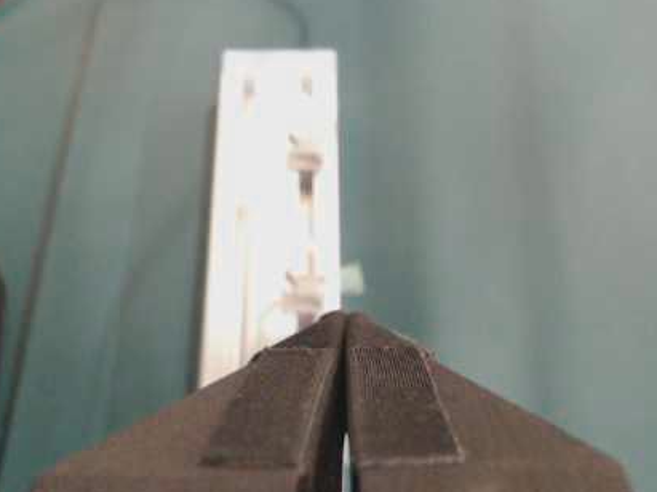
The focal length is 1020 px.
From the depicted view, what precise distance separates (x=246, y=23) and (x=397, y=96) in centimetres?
10.3

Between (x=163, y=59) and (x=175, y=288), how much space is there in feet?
0.513

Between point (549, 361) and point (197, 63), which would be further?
point (197, 63)

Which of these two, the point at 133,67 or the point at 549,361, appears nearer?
the point at 549,361

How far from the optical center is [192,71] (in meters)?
0.562

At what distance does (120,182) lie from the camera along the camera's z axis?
513 millimetres

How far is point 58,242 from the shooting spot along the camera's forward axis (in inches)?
19.33

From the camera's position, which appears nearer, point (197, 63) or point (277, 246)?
point (277, 246)

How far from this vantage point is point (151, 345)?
0.452 metres

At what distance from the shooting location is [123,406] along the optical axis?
434 millimetres

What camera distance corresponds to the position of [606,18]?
58.4cm

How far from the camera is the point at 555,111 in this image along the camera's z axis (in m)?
0.539

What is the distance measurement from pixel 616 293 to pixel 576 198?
0.193 feet

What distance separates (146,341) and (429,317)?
12.7cm

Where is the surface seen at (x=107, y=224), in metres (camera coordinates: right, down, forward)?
(-0.106, -0.010, 0.496)

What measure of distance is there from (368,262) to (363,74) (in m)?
0.130

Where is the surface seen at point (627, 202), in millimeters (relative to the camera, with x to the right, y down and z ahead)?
(148, -22, 499)

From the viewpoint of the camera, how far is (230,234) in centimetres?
46.4

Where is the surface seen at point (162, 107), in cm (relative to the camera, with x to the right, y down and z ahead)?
(-8.8, -7.3, 54.5)

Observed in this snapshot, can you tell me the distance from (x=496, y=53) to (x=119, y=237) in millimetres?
232

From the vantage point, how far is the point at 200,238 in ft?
1.606
